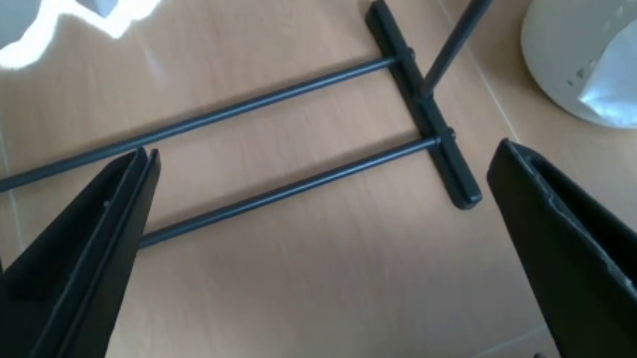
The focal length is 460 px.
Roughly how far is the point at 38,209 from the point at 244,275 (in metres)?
0.36

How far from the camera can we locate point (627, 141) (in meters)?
0.84

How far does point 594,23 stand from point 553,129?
21.9cm

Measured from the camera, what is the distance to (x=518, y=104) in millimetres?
845

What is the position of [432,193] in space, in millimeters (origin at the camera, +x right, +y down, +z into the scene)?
(189, 23, 782)

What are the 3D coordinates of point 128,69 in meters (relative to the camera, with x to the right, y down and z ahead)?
(-0.344, -0.198, 0.809)

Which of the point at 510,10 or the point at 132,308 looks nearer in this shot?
the point at 132,308

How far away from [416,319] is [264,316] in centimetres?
23.3

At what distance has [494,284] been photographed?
745 millimetres

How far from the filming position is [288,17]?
86.4 centimetres

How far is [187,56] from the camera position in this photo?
2.706ft

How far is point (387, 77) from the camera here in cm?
84.0

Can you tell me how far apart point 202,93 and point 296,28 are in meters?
0.22

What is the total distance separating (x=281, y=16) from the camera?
2.836ft

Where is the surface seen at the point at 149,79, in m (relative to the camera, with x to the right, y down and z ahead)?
(-0.304, -0.179, 0.807)

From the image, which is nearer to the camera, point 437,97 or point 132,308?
point 132,308

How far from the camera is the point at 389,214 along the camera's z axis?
0.77 m

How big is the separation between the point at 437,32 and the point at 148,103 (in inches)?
21.54

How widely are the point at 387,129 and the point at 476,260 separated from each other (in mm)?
260

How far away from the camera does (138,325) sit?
68.4 cm

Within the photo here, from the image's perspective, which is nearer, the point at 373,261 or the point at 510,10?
the point at 373,261
